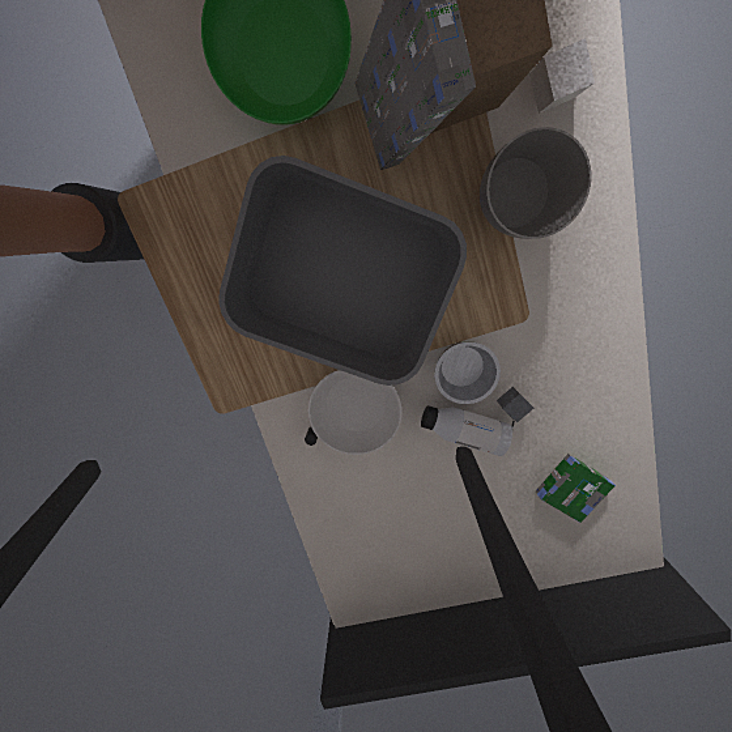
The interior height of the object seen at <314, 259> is 9.6 cm.
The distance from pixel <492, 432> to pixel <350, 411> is 18.7 cm.
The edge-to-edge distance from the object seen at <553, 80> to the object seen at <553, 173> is 3.7 cm.
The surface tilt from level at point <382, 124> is 77 deg.
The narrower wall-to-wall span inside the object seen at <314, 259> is 17.0 cm.
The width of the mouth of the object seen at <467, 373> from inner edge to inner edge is 7.2 cm.
